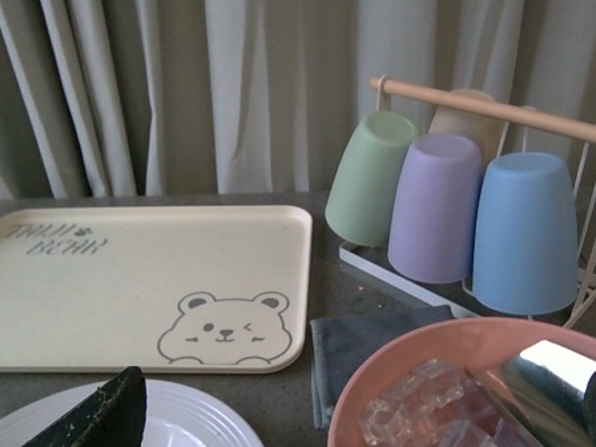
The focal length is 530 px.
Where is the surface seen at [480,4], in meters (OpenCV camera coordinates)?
(0.192, -0.229, 0.564)

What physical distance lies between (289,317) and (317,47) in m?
0.325

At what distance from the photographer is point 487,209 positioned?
1.252 ft

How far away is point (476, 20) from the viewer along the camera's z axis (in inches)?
22.58

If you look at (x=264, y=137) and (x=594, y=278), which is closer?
(x=594, y=278)

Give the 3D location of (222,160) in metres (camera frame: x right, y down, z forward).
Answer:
(-0.094, -0.078, 0.681)

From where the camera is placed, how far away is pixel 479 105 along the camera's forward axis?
453mm

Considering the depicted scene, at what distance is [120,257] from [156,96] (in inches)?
7.78

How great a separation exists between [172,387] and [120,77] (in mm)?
423

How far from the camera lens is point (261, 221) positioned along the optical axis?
0.638 metres

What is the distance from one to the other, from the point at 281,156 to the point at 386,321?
0.987 feet

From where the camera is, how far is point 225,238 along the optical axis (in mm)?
605

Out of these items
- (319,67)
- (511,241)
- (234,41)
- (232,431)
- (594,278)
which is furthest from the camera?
(319,67)

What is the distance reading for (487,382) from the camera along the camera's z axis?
0.303m

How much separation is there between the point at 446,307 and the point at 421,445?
18.2 cm

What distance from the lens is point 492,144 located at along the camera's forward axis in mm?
484

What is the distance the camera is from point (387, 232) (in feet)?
1.555

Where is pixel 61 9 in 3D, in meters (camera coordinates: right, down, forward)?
(-0.254, -0.229, 0.599)

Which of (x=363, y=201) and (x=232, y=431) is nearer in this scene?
(x=232, y=431)

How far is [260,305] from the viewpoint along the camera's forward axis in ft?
1.616

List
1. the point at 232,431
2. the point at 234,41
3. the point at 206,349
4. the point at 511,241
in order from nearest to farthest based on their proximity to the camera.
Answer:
1. the point at 232,431
2. the point at 511,241
3. the point at 206,349
4. the point at 234,41

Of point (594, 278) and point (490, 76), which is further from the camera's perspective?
point (490, 76)

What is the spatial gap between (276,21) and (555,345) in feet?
1.457
